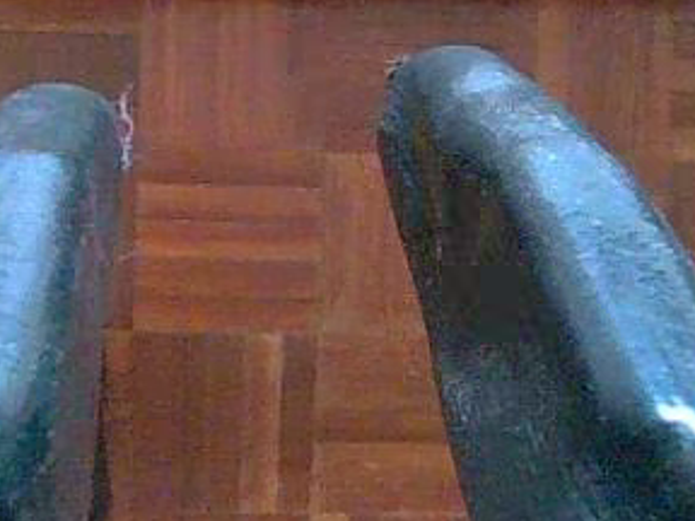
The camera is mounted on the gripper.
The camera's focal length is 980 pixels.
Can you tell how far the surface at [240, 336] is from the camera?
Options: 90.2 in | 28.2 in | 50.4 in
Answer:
28.2 in
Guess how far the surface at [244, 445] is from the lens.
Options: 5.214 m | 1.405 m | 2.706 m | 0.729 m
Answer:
0.729 m
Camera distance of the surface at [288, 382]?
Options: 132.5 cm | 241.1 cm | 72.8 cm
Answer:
72.8 cm
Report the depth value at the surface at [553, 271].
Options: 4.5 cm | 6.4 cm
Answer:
6.4 cm
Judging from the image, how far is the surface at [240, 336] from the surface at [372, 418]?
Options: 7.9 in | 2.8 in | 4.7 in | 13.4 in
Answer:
4.7 in
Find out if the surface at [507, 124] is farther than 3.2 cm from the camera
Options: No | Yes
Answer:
Yes
